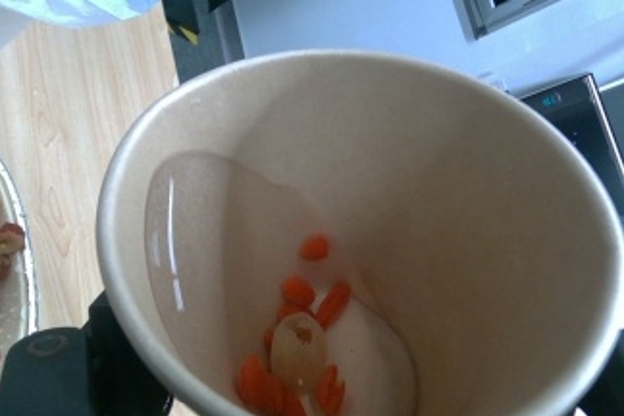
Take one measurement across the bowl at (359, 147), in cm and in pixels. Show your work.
Real size ≈ 8.1 cm
Edges: (99, 255), (623, 255)
Size in pixels = 623 − 99 = 524 px
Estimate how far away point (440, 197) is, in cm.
11.1
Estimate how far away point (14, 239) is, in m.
0.19
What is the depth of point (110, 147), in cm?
42.1
